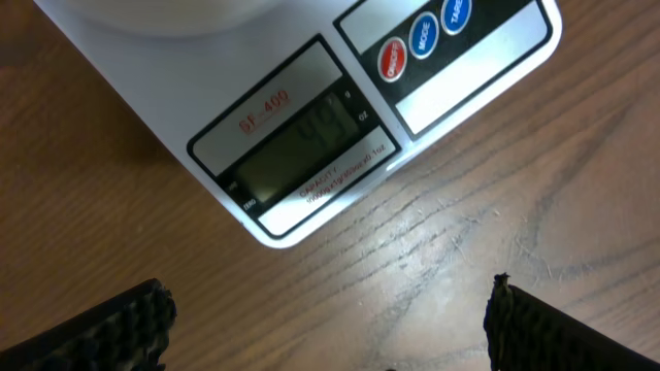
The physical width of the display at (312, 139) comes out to 2 cm.
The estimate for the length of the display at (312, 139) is 5 cm.
